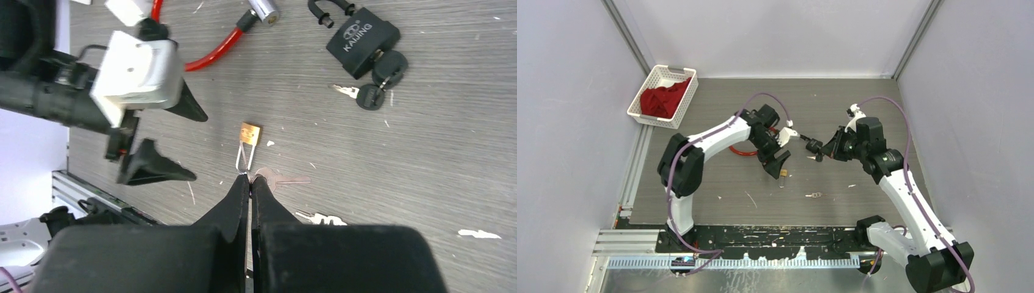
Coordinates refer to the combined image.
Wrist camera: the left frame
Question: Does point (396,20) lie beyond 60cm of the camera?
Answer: no

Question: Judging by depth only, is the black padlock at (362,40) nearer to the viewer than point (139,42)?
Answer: no

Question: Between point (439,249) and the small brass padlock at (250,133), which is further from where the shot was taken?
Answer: the small brass padlock at (250,133)

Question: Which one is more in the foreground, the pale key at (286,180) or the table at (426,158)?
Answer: the table

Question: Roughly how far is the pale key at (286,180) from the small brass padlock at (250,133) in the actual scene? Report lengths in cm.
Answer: 8cm

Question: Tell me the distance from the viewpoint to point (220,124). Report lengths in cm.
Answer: 40cm

